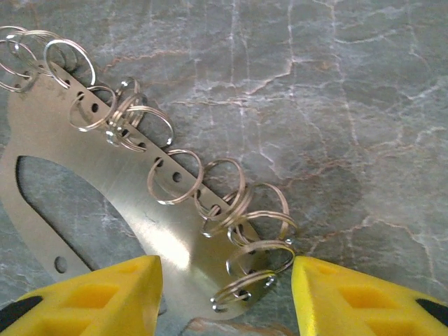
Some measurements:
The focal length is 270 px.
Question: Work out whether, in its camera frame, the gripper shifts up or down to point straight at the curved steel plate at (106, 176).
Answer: up

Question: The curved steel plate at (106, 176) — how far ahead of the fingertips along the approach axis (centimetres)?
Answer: 3.6 cm

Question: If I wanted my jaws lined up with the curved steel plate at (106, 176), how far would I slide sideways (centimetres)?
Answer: 5.3 cm to the left

